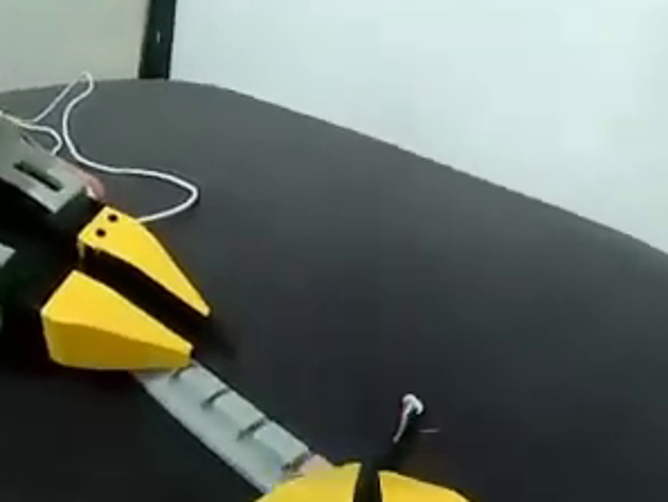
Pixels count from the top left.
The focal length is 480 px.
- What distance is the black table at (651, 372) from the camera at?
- around 19.4 centimetres
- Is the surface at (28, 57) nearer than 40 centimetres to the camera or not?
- nope
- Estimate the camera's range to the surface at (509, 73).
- around 45.8 centimetres
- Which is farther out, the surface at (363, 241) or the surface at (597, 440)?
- the surface at (363, 241)
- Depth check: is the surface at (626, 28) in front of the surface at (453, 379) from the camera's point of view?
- nope
